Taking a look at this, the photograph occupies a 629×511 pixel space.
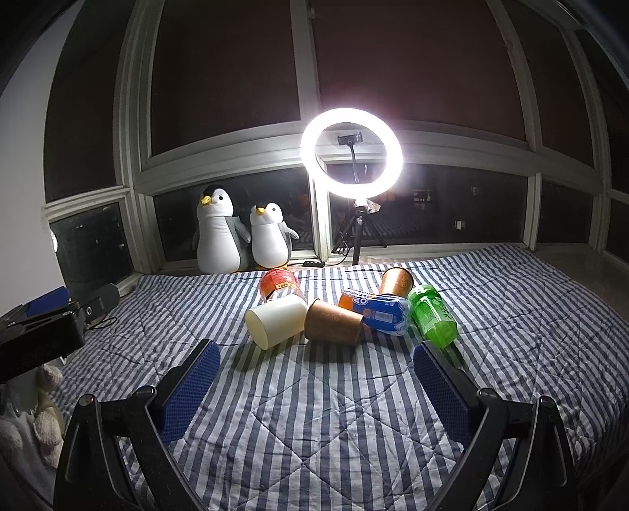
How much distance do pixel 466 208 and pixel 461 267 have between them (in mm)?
308

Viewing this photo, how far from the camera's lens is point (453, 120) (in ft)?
2.029

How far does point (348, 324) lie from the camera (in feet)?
1.227

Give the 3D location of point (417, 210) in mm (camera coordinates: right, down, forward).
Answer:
(356, -218, 783)

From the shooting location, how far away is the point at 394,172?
1.813 feet

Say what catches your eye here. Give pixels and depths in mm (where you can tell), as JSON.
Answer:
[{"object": "brown paper cup", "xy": [333, 322], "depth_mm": 378}, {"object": "red-labelled bottle", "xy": [280, 284], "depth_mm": 461}, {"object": "white cup", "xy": [276, 320], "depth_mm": 388}, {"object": "ring light", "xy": [352, 153]}, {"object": "green bottle", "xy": [433, 311], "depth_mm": 362}]

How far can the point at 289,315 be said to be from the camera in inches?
15.86

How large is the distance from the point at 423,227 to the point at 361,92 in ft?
1.698

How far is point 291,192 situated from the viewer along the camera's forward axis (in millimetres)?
780

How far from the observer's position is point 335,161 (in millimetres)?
683

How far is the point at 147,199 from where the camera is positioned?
30.52 inches

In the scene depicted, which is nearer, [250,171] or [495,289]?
[495,289]

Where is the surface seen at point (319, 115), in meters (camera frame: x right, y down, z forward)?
(0.009, -0.377, 0.496)

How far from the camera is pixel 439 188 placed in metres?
0.742

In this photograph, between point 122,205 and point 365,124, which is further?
point 122,205

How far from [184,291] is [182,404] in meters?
0.657

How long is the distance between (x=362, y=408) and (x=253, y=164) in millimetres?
718

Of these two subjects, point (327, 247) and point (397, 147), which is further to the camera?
point (327, 247)
